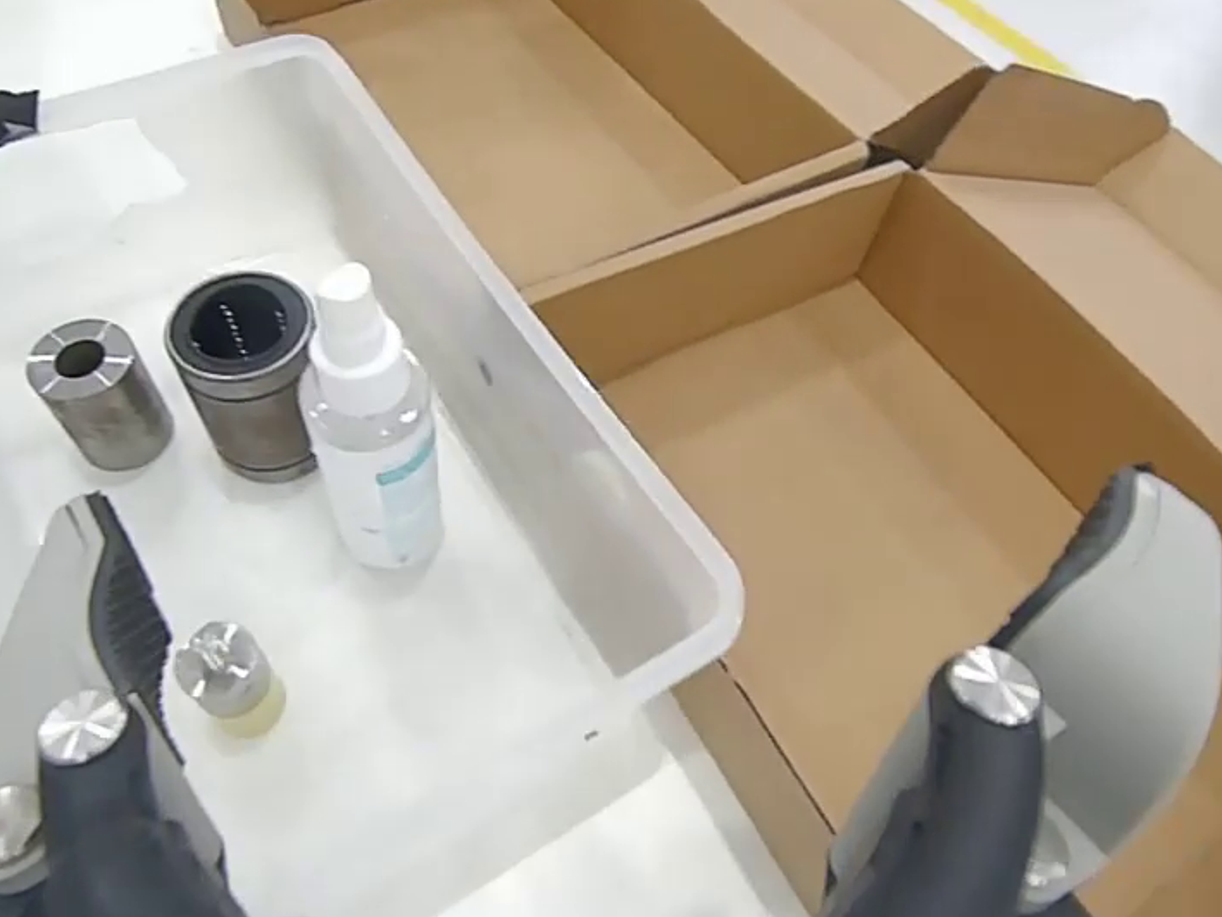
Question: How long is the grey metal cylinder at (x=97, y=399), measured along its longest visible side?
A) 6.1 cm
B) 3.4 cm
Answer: A

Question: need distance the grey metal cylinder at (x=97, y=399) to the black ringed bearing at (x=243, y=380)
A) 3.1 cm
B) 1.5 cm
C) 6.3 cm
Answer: C

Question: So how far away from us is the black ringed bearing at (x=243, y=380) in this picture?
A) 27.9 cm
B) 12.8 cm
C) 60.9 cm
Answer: A

